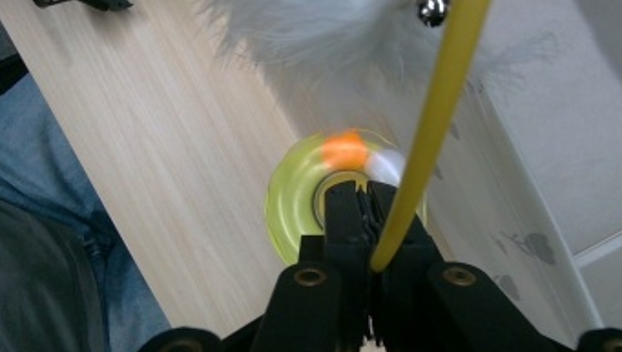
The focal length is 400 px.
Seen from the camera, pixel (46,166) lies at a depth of 413mm.
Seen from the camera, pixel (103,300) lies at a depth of 410mm.
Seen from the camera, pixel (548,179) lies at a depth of 373mm.
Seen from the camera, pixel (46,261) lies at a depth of 370mm.
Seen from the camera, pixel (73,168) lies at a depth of 425mm.
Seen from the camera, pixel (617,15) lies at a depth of 369mm.
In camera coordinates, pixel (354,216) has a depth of 97mm.
